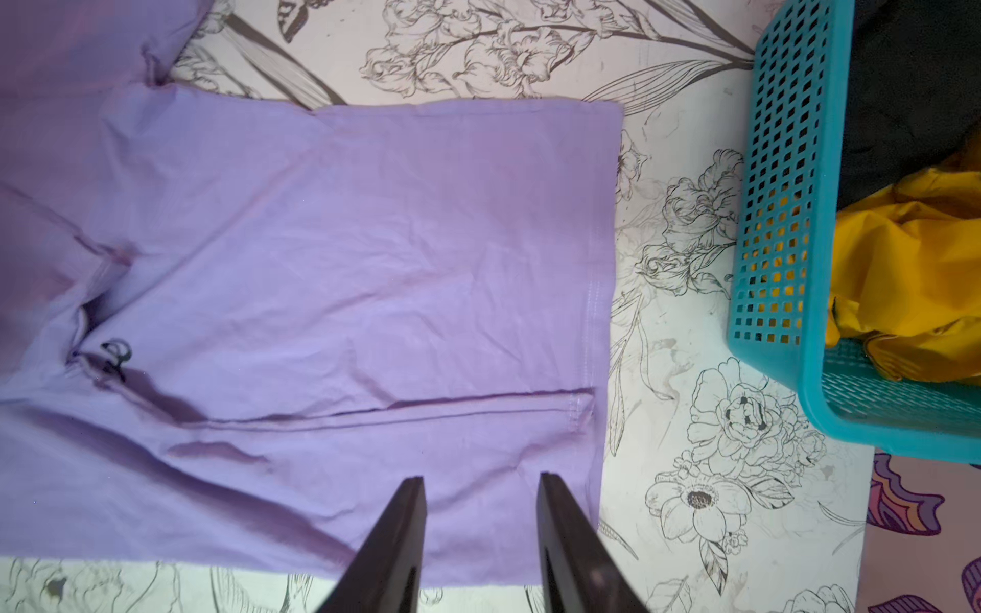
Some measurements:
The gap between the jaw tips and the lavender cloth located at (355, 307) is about 21.9 centimetres.
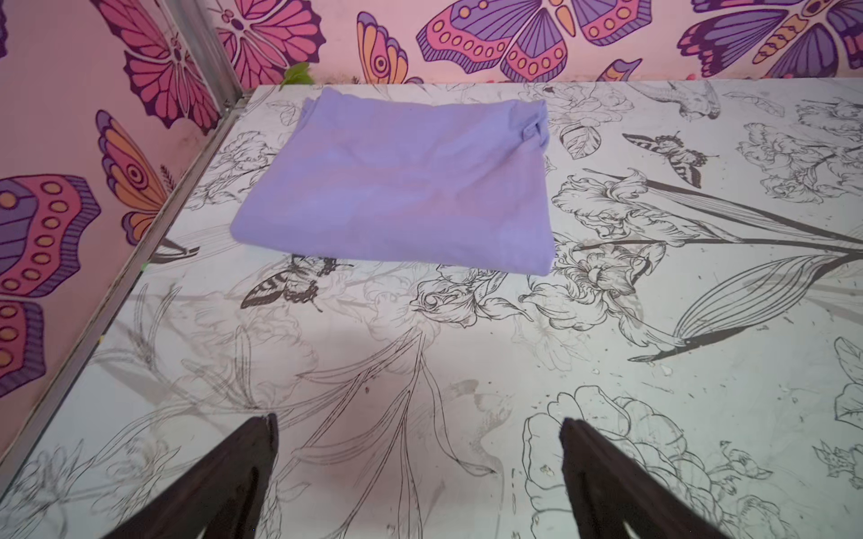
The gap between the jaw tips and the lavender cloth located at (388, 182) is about 22.7 centimetres.
